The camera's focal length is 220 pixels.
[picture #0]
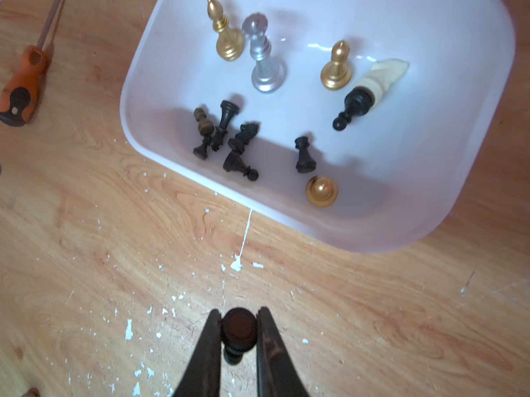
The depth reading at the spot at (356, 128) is 203 millimetres.
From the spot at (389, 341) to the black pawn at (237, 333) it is 158 millimetres.
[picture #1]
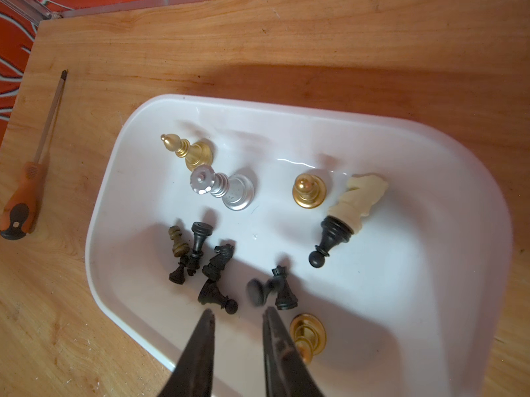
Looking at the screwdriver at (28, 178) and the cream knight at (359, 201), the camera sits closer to the cream knight.
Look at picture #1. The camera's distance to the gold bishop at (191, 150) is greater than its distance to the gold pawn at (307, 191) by 37 millimetres.
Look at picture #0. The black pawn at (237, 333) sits 83 millimetres from the camera.
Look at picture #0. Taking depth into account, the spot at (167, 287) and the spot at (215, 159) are 135 millimetres apart.
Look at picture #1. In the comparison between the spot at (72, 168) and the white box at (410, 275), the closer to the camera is the white box at (410, 275).
